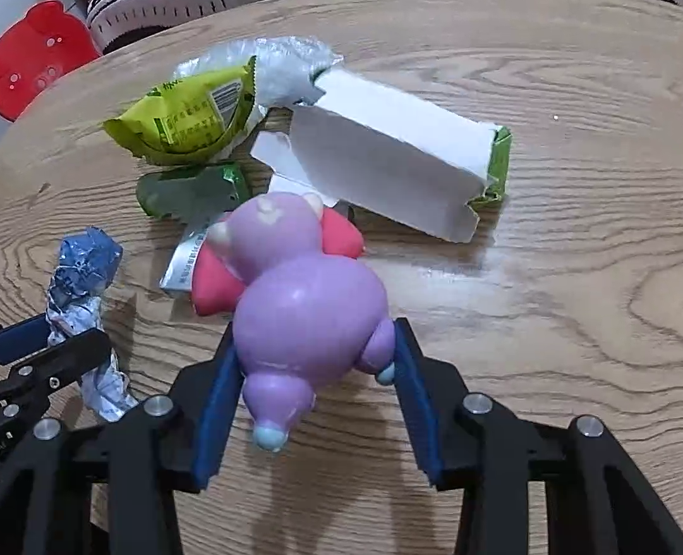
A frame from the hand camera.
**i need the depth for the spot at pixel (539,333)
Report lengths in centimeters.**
16.2 centimeters.

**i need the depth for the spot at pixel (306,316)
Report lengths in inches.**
4.1 inches.

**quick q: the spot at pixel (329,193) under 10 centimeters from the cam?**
Nope.

